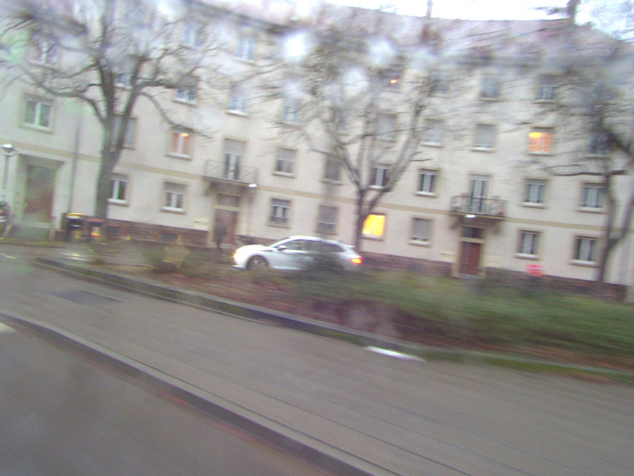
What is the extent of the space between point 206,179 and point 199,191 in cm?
117

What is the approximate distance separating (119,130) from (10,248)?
7.15 meters

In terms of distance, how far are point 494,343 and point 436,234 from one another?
19.7 metres

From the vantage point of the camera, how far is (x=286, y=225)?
24.4 m

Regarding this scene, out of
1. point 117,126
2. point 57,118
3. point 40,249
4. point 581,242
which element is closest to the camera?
point 40,249

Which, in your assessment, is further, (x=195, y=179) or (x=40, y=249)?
(x=195, y=179)

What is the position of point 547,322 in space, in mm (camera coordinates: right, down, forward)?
(3440, 1216, 5760)

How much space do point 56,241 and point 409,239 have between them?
1867 cm

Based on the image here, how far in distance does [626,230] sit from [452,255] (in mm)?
8632

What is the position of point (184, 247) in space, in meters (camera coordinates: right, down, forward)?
(-7.46, 0.52, 22.06)

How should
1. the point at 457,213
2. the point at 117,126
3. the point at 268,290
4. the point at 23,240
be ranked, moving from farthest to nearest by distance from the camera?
the point at 457,213
the point at 117,126
the point at 23,240
the point at 268,290

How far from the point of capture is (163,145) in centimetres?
2232

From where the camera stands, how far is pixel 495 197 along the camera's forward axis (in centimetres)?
2317

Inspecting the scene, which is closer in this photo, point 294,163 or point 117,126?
point 117,126

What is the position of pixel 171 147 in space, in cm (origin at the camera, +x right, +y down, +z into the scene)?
(-840, -504, 2289)

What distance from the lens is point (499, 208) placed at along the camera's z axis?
78.2 ft

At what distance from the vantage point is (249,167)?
23.8 meters

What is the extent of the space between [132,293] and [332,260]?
4.08 metres

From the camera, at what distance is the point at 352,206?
24.7m

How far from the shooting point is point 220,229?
19.6 metres

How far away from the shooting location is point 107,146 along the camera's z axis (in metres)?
17.9

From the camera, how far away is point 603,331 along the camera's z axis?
5203 mm
